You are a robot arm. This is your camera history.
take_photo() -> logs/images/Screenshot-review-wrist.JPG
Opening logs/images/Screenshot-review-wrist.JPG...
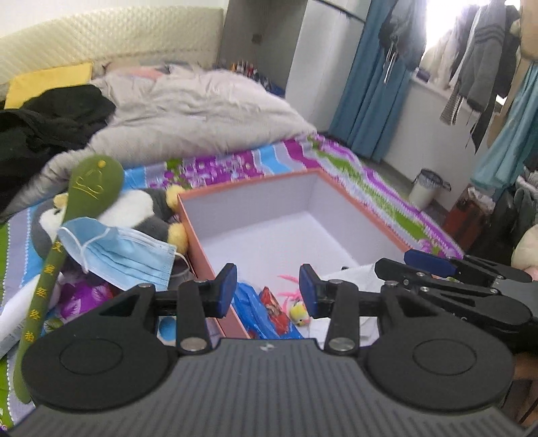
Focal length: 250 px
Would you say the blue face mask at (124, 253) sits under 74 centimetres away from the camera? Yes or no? Yes
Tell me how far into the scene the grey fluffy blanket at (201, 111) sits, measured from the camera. 81.0 centimetres
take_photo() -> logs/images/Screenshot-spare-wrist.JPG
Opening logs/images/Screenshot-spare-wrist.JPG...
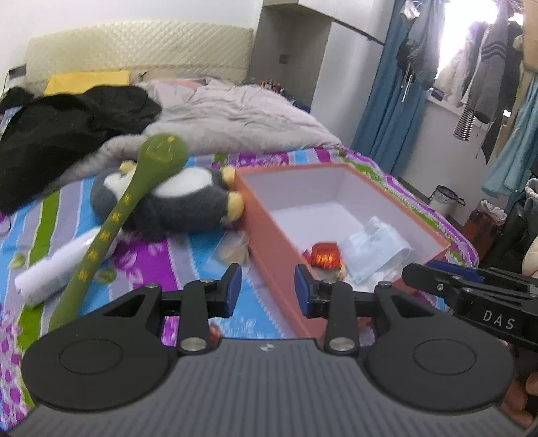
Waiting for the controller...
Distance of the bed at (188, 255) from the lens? 43.9 centimetres
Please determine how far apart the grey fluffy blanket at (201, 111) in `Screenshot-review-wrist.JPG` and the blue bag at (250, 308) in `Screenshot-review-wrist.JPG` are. 71.3 centimetres
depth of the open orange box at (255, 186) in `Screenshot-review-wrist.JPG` 46.9 centimetres
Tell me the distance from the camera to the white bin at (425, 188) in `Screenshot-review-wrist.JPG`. 175.9 centimetres
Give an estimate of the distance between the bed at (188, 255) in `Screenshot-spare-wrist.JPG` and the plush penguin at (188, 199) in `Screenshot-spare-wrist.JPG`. 10.4 centimetres
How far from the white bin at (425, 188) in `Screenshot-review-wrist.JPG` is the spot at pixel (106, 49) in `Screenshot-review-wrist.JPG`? 259.4 centimetres
